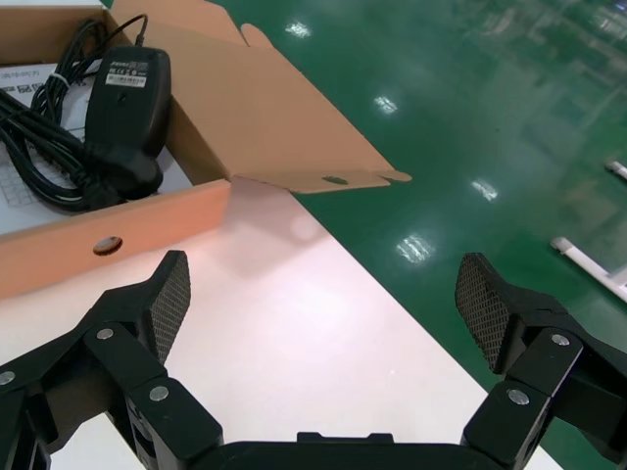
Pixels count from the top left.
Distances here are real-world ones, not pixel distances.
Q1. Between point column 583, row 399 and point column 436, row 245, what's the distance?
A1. 153.0cm

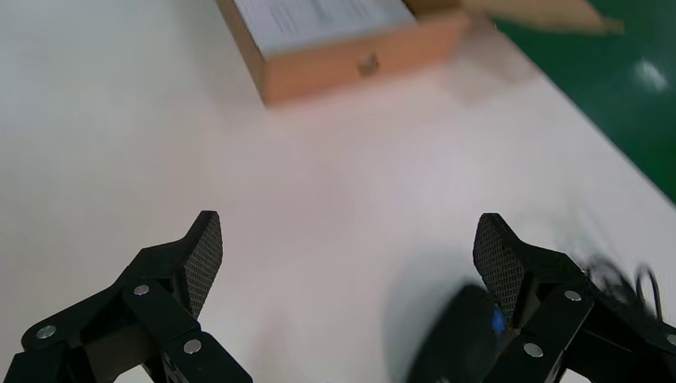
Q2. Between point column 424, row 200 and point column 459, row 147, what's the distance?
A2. 6.2cm

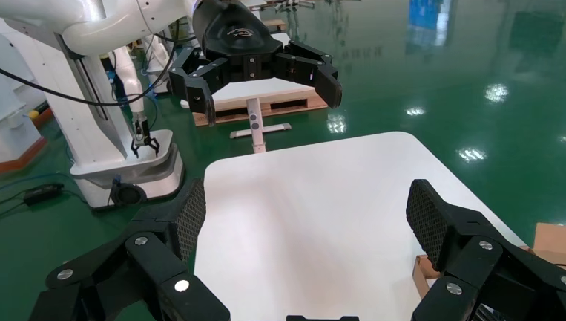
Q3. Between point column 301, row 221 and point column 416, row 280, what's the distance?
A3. 23.1cm

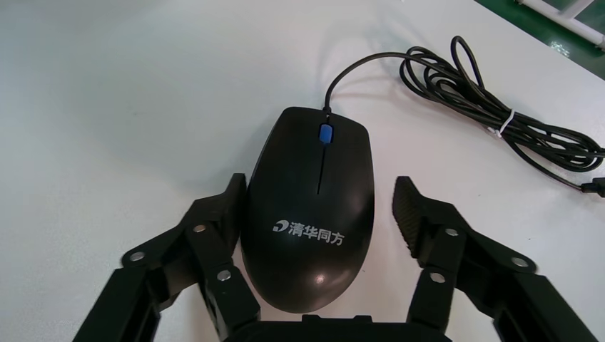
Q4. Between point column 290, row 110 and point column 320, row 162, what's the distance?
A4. 4.0cm

